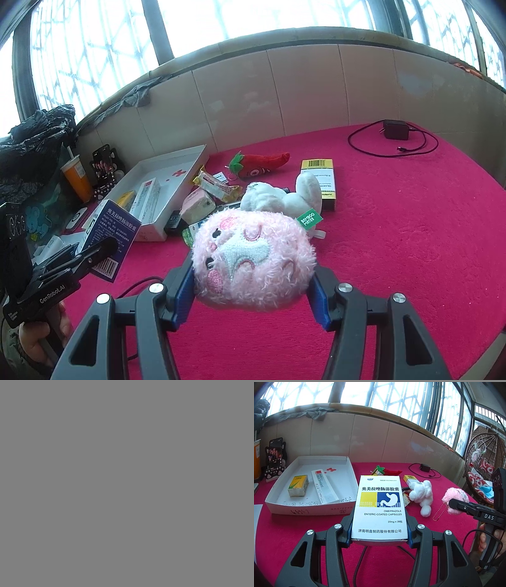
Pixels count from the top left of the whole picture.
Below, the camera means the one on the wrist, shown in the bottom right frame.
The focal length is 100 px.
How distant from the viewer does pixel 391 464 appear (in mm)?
575

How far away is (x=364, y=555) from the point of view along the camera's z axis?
13.8cm

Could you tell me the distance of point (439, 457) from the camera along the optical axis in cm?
87.7

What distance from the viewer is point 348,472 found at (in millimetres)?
361

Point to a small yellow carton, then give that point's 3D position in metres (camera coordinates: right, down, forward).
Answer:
[298,487], at (-0.207, 0.007, 0.188)

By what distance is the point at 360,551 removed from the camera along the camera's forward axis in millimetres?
143

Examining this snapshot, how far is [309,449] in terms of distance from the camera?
0.34 meters

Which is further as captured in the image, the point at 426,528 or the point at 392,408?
the point at 392,408

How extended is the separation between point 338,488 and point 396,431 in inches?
17.73

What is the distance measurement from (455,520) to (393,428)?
0.54 m

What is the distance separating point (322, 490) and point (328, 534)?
0.582 feet

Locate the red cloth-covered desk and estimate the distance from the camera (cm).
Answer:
(301, 532), 13.2 cm

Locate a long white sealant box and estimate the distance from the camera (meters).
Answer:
(324, 488), 0.216 meters

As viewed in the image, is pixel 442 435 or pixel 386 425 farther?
pixel 442 435

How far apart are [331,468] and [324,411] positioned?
10.68 inches

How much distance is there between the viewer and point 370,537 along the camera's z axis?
0.07 m

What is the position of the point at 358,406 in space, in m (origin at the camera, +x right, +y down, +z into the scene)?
(-0.099, -0.391, 0.354)

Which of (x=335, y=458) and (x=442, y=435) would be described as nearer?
(x=335, y=458)

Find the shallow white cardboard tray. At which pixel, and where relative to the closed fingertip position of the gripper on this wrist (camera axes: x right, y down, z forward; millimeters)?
(306, 510), offset (-147, 15, 22)

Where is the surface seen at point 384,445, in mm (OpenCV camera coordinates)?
(34, -223, 524)

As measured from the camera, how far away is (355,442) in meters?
0.44
